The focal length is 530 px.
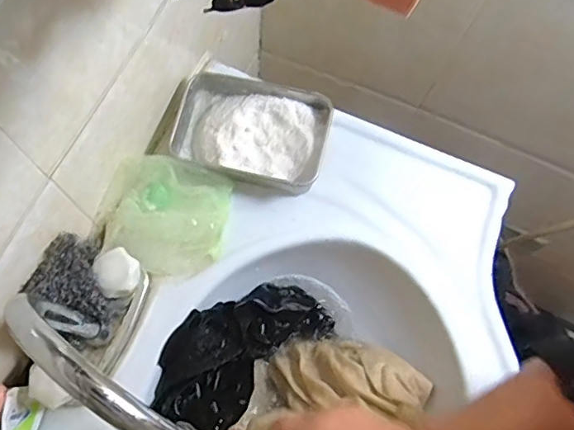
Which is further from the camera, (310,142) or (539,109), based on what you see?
(539,109)

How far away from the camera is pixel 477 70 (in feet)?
2.116

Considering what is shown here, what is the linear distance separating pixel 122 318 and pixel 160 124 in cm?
20.0

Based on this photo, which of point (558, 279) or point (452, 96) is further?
point (558, 279)

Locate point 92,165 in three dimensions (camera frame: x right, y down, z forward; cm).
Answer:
(-16.3, -4.1, 43.2)

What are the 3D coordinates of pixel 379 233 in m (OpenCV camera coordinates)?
(0.089, 0.018, 0.530)

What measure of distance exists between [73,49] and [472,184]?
38.9 centimetres

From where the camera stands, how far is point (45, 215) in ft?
1.291

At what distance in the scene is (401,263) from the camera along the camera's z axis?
1.702 feet

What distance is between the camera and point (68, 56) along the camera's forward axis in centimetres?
33.3

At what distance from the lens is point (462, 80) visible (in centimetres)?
67.2

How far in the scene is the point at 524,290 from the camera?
1.205 meters

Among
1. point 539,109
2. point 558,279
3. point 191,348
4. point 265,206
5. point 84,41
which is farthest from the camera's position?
point 558,279

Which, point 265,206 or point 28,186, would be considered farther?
point 265,206

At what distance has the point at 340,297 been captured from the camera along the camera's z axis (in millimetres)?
576

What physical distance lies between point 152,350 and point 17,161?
242mm

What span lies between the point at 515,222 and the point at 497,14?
1.505 ft

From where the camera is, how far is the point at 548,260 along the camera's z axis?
102.2cm

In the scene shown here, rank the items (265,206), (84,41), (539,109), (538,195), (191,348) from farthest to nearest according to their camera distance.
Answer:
(538,195), (539,109), (265,206), (191,348), (84,41)

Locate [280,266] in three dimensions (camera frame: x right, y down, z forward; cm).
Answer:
(-0.8, 5.5, 57.1)

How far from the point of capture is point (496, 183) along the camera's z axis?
54.0 centimetres

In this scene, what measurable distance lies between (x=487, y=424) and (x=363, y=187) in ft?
0.834

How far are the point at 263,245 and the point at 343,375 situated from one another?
0.140 meters
